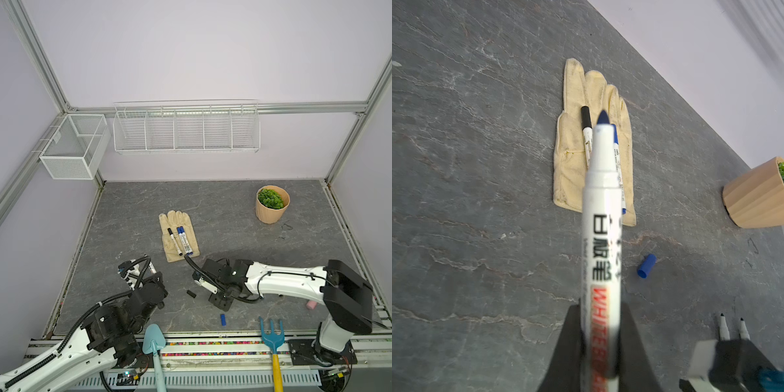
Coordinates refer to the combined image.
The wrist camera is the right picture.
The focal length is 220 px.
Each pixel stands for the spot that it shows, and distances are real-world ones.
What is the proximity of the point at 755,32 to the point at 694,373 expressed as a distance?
2.059ft

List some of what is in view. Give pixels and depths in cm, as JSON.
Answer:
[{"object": "white pen", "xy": [601, 218], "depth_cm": 6.6}]

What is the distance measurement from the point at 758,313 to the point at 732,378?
0.403m

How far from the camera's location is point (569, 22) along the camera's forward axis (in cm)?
40.8

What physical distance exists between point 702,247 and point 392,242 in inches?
17.15

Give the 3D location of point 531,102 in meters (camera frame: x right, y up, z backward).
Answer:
(-0.075, 0.117, -0.297)

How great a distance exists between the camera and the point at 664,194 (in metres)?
0.396

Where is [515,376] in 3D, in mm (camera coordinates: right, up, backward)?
(-62, -144, -192)

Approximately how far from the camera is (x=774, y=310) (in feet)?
1.592

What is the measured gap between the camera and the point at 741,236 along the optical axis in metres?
0.511

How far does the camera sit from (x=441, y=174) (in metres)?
0.211

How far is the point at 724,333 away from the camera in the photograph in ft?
1.154

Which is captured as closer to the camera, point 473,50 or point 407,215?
point 407,215

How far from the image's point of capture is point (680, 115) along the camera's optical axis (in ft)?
1.773

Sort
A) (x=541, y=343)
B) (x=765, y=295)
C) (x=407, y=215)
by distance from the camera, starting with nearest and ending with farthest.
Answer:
1. (x=407, y=215)
2. (x=541, y=343)
3. (x=765, y=295)

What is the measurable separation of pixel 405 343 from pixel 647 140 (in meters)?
0.412

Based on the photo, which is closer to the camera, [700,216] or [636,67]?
[700,216]

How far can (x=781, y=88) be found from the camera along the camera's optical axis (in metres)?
0.539
